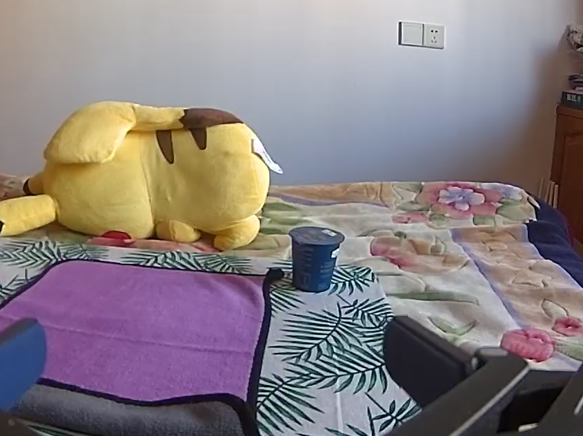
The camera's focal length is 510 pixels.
1. How long is the cup near [316, 245] from one end to the other?
approx. 0.078 m
2. Please compute the straight-line distance between the cup near [316, 245] and the yellow plush toy near [139, 171].
approx. 0.337 m
3. Determine whether the cup near [316, 245] is narrower than 0.1 m.
yes
4. From where this photo was taken, how far away is the cup near [316, 245]?
approx. 0.577 m
